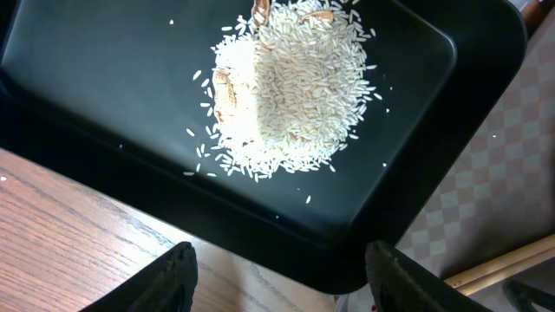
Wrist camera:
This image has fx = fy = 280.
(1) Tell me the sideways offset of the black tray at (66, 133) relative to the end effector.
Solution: Left 0.133 m
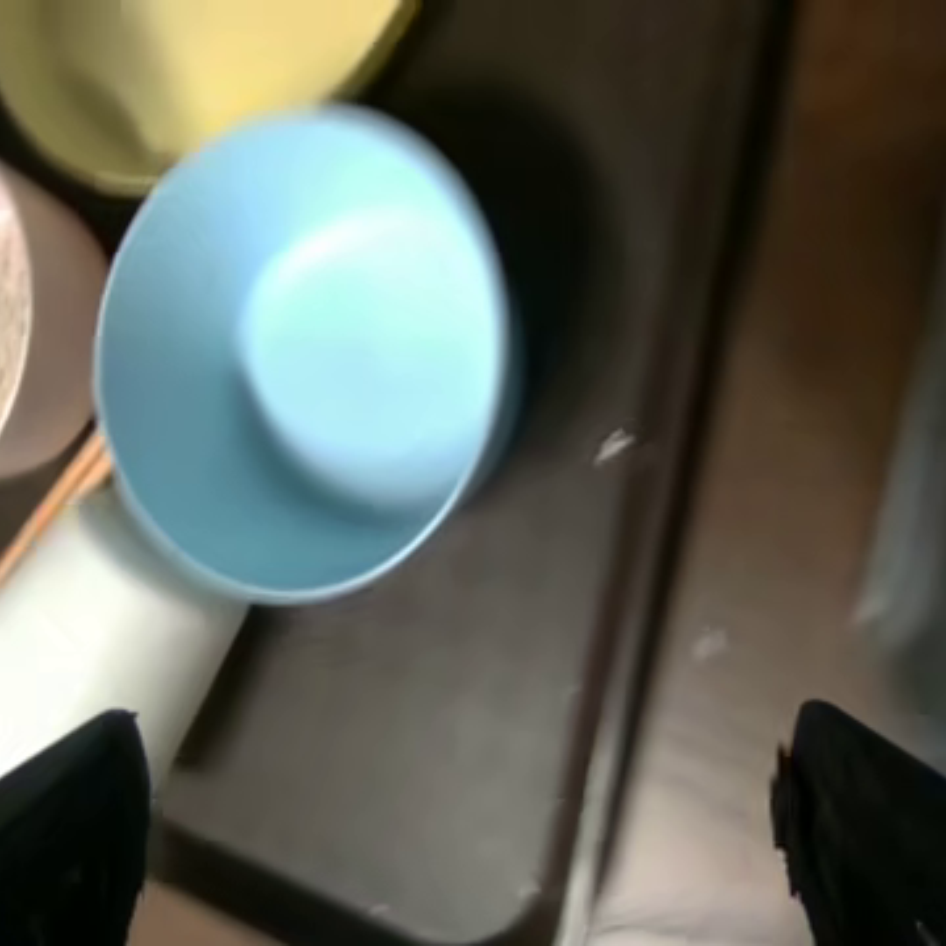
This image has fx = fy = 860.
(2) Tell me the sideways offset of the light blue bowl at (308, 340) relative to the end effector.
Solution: Left 0.044 m
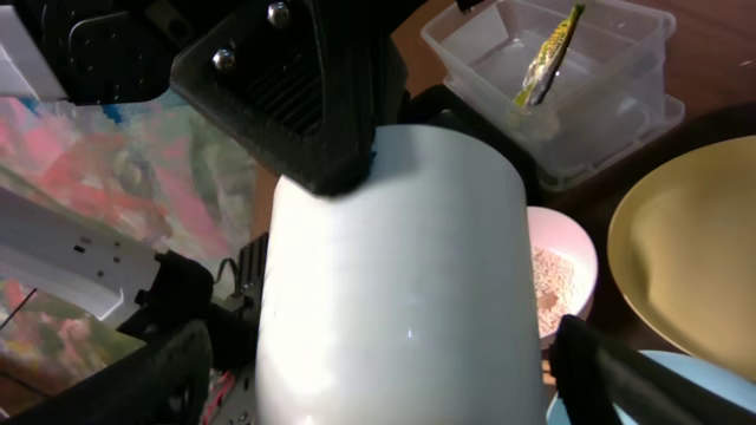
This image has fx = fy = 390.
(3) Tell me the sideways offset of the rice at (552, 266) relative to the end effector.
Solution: Right 0.146 m
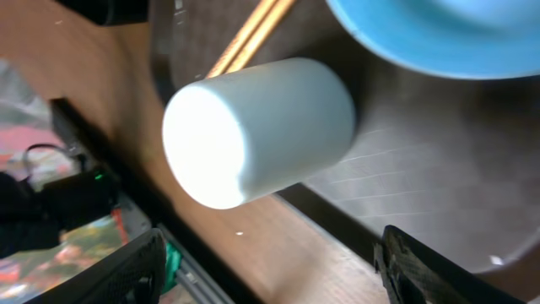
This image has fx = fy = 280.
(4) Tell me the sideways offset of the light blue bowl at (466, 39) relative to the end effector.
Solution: Right 0.084 m
